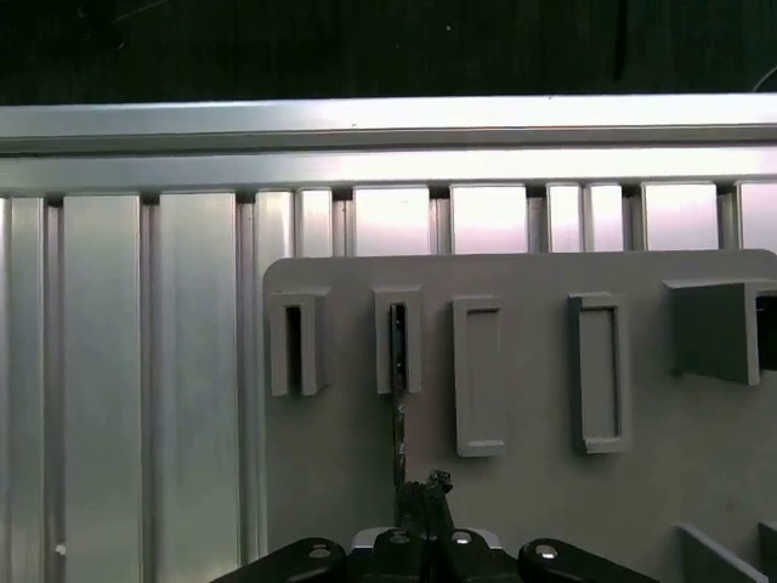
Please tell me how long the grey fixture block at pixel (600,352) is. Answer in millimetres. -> Approx. 58 mm
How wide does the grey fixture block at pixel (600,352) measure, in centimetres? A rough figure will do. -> Approx. 2 cm
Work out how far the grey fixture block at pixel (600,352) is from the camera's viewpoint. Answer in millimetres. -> Approx. 179 mm
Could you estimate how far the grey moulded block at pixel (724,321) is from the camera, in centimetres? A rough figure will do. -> Approx. 16 cm
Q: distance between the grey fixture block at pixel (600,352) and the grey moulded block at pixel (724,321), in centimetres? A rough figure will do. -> Approx. 4 cm
